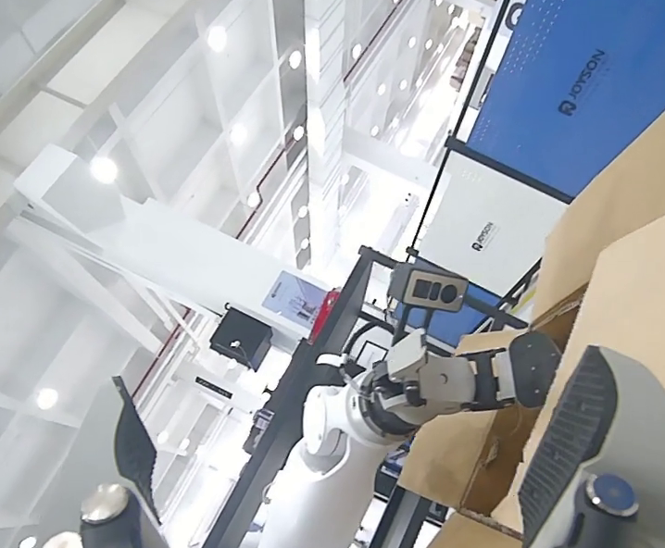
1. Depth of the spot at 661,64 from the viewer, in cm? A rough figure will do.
Depth: 213 cm.
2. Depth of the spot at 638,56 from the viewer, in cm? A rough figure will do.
Depth: 217 cm.
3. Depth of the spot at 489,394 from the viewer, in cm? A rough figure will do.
Depth: 34 cm.
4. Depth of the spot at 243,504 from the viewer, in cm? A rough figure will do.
Depth: 82 cm.
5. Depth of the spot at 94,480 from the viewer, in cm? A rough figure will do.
Depth: 8 cm.
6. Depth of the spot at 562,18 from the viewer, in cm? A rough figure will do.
Depth: 223 cm.
